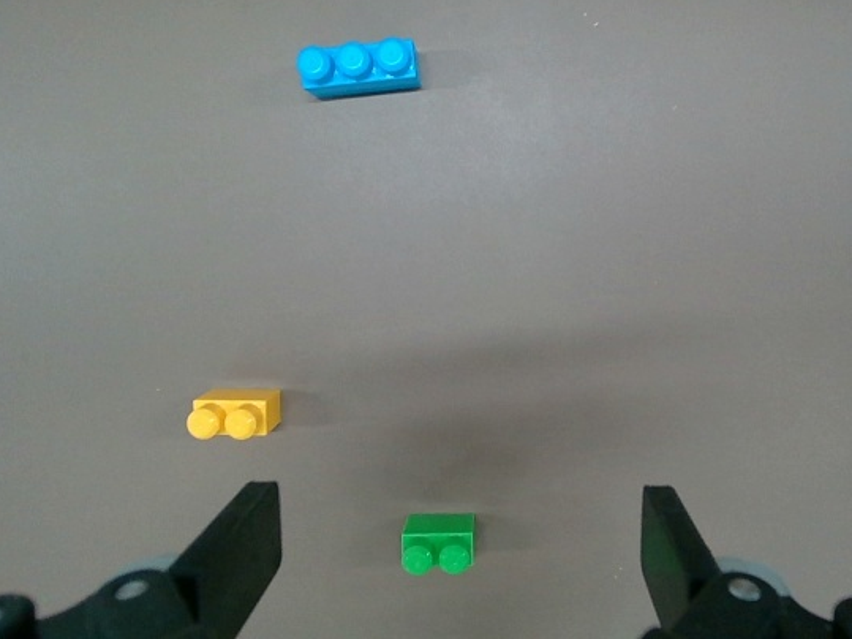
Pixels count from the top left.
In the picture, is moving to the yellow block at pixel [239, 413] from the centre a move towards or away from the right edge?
Away from.

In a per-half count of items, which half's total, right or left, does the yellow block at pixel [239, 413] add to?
Left.

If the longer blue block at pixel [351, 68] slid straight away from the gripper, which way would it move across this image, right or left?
Left.

